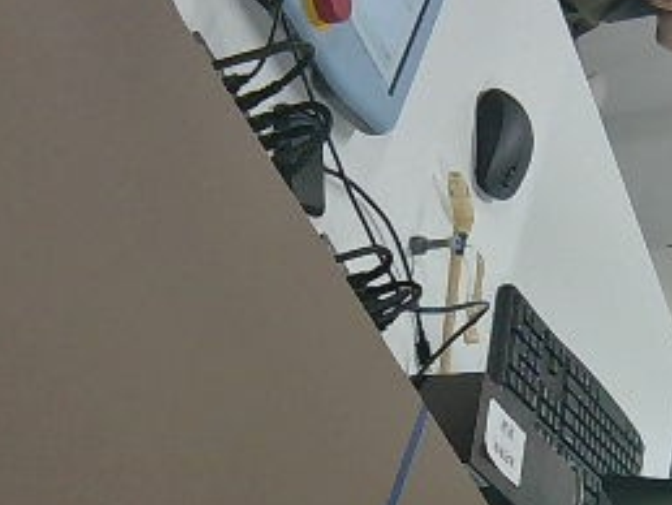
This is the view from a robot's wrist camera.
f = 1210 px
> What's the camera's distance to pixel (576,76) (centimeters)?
141.1 centimetres.
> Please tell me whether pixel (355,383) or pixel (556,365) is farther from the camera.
Pixel (556,365).
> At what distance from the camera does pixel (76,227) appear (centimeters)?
53.6 centimetres.
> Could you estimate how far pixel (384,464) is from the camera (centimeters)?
74.2 centimetres.
